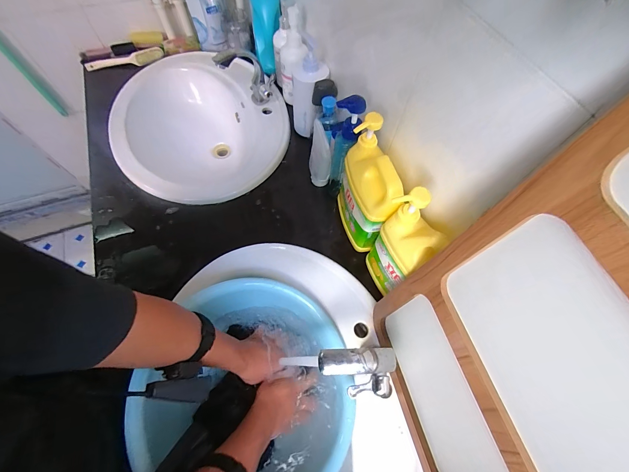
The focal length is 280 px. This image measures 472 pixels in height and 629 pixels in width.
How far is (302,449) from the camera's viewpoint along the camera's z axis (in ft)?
1.510

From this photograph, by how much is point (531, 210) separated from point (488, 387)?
7.66 inches

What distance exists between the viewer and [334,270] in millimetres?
563

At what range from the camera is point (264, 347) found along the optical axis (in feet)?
1.636

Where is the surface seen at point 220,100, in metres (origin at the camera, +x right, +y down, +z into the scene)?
(-0.276, -0.399, 0.833)

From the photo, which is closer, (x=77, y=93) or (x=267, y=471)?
(x=267, y=471)

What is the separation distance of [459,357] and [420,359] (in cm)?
10.8

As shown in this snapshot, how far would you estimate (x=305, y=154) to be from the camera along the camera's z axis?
0.733 m

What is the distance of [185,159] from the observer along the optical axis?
2.947 ft

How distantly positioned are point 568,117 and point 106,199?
2.725 feet

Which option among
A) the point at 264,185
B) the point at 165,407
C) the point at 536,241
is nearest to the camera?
the point at 536,241

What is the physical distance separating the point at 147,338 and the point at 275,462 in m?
0.324

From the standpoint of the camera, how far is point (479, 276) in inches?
12.04

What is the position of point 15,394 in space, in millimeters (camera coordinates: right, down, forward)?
(-267, 141, 254)

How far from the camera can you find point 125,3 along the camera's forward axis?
32.60 inches

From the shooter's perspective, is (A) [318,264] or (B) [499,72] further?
(A) [318,264]

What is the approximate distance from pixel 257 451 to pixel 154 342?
0.217 meters

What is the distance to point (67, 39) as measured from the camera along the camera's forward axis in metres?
0.860

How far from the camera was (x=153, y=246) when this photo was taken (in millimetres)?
604

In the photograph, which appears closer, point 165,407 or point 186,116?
point 165,407

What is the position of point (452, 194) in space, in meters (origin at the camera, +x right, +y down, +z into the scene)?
(0.186, -0.057, 0.385)

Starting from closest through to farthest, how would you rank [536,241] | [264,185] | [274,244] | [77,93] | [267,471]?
1. [536,241]
2. [267,471]
3. [274,244]
4. [264,185]
5. [77,93]

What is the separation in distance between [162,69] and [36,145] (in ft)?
2.467
